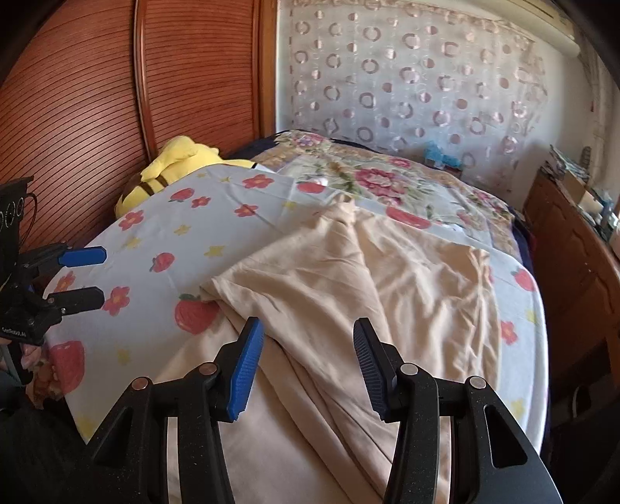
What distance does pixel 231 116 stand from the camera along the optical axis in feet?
3.244

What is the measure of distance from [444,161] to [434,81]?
25.42 inches

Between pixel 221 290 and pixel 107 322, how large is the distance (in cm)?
15.0

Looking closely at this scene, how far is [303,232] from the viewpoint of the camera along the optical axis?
0.278 m

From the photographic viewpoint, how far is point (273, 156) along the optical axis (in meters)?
1.035

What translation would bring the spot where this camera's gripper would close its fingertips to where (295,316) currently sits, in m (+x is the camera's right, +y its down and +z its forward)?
(-0.010, 0.004, 0.060)

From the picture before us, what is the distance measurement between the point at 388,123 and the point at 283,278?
75.04 inches

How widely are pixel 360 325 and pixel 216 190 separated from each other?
14.29 inches

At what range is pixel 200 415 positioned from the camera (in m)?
0.055

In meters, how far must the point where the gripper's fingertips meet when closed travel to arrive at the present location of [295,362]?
0.050

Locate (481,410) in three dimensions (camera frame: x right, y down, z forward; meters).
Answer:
(0.054, 0.045, 0.050)

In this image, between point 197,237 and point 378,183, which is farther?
point 378,183

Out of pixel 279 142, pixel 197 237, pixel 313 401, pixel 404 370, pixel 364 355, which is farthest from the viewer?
pixel 279 142

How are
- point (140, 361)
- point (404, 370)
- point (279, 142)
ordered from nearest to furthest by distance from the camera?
point (404, 370), point (140, 361), point (279, 142)

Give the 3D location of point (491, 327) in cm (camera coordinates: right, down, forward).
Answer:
(19.5, 6.5, 19.3)

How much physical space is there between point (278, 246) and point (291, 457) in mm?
204

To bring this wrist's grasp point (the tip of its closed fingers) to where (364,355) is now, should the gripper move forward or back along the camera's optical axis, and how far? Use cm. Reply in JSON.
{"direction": "back", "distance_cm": 3.3}

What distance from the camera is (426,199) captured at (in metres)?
0.899

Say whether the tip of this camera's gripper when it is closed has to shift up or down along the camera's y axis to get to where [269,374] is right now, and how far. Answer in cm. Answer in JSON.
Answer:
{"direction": "down", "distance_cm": 4.2}

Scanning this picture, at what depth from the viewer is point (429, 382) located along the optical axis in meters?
0.066

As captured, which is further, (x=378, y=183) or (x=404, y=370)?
(x=378, y=183)

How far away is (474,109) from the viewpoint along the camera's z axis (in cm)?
115.7

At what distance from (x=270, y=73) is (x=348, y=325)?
7.472 feet

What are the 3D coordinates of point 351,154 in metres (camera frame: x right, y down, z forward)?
(0.237, -0.598, 1.187)

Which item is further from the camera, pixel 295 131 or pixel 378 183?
pixel 295 131

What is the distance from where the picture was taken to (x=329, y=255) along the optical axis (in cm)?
24.7

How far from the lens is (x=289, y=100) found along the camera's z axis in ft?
5.990
